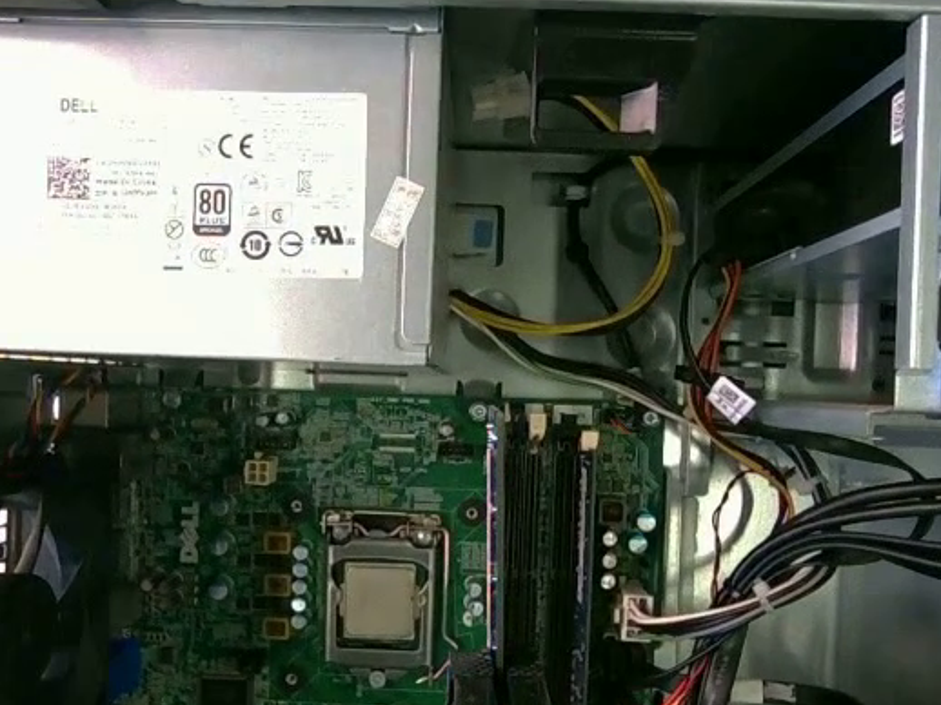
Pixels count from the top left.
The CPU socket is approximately 4.5 cm in width.
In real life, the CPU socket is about 6.5 cm long.
